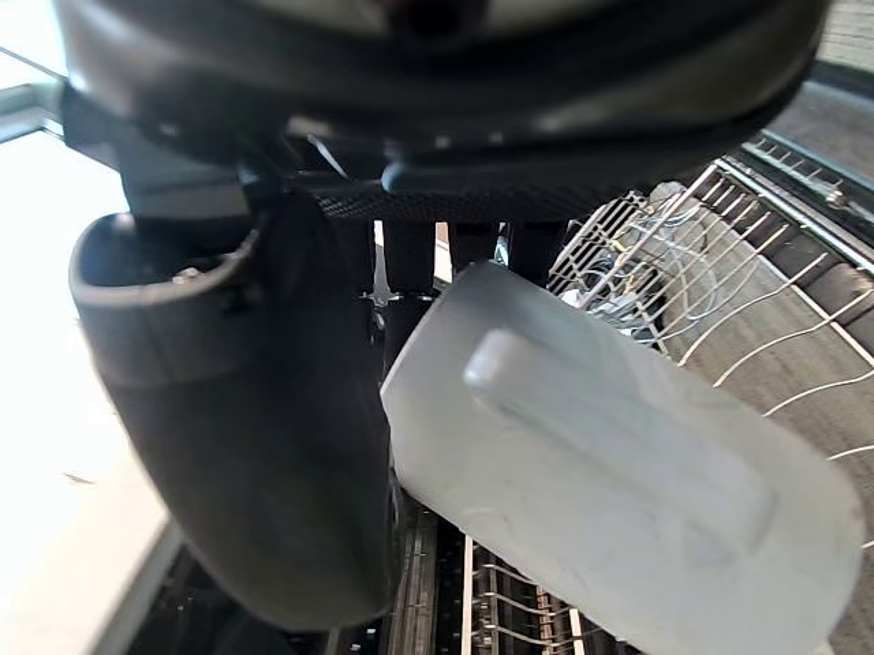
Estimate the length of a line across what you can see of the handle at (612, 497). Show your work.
True span: about 5.2 cm
Opposite edges: (555, 595), (687, 372)
Span in the image = sqrt((687 - 555)^2 + (595 - 372)^2) = 259 px
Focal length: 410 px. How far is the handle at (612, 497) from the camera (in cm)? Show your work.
Depth = focal length * true span / span in the image = 410 * 5.2 / 259 = 8.2 cm
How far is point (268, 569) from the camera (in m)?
0.06
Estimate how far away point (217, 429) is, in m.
0.05
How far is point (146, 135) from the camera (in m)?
0.04
